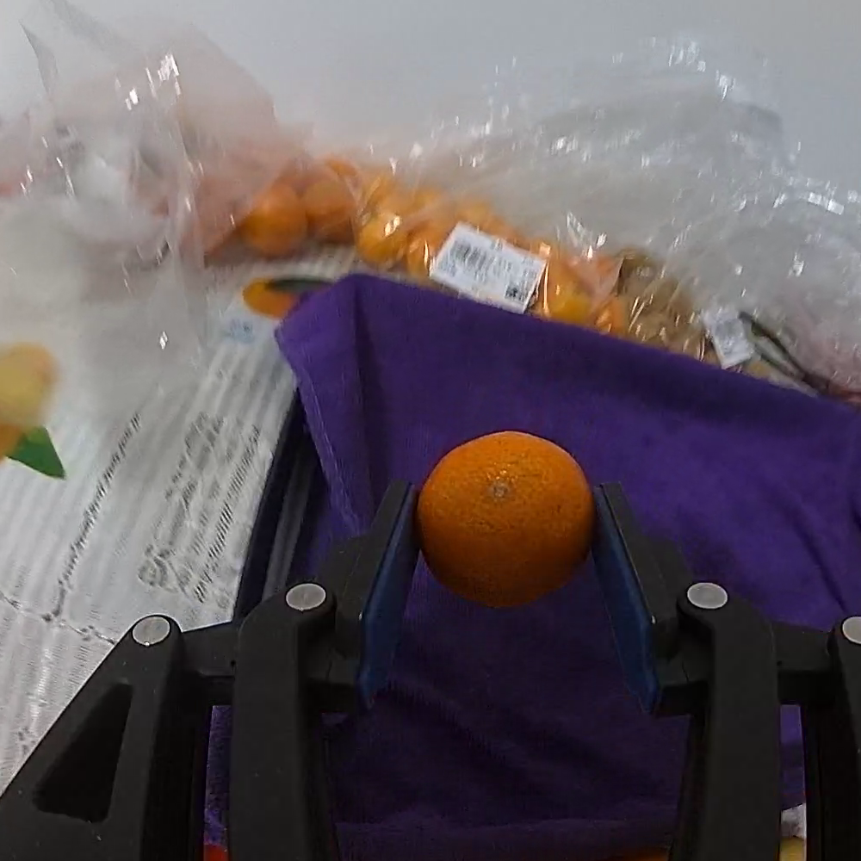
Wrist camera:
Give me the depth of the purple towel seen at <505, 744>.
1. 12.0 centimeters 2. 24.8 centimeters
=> 1
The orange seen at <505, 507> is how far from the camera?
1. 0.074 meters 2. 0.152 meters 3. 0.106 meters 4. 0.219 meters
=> 3
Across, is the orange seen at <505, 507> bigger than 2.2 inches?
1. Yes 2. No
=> 2
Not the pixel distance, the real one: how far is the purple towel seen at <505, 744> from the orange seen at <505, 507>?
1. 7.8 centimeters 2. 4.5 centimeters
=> 1
